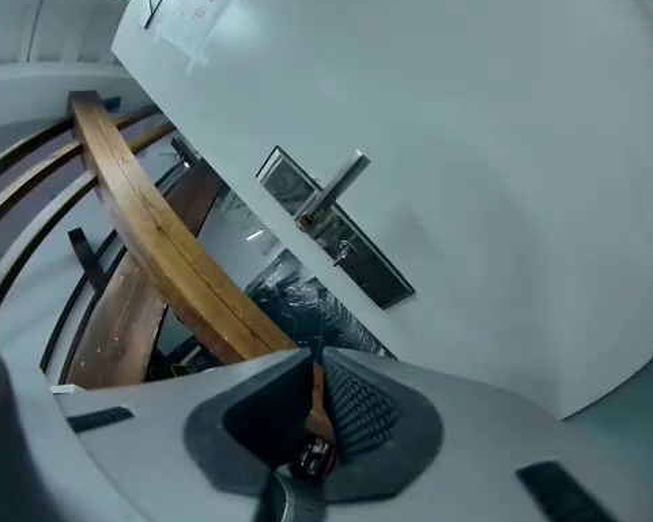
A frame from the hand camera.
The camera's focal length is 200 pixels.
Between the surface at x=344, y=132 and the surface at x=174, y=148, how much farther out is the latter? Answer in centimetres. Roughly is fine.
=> 234
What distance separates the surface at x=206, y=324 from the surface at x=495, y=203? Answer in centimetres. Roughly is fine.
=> 67
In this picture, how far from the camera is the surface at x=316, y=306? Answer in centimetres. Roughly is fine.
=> 104
